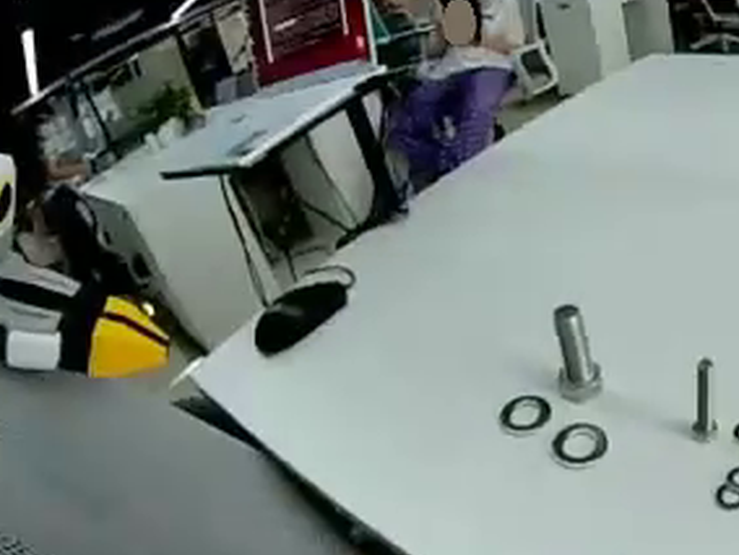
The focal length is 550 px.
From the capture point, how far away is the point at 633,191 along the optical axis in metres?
0.571

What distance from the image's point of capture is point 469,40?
2.479 metres

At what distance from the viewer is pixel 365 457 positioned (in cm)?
39.0

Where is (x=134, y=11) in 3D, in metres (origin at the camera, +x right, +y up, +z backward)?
(-2.569, 2.745, -4.882)

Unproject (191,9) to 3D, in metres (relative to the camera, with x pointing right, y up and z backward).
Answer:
(-1.954, 2.746, -5.008)

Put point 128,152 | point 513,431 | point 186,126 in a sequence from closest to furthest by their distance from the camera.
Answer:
point 513,431 < point 186,126 < point 128,152

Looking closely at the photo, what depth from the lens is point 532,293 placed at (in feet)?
1.577

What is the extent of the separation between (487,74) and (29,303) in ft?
7.865

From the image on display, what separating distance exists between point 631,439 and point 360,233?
499 millimetres

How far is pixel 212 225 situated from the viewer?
224.0 centimetres

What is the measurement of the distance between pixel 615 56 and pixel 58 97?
495.4 cm

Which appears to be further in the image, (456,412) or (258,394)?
(258,394)

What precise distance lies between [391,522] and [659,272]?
0.308m

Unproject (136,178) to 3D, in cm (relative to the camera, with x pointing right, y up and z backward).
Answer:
(-122.9, 52.5, -266.2)

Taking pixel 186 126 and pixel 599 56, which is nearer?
pixel 599 56

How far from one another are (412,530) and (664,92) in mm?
870

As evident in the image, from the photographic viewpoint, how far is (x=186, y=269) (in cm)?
221.9

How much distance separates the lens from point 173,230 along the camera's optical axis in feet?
7.111

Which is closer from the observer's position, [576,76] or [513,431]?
[513,431]

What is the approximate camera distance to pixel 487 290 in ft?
1.680

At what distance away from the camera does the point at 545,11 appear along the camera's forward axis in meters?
3.359

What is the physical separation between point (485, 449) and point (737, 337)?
203 millimetres

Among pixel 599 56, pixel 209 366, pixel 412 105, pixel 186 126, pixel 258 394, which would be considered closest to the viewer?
pixel 258 394
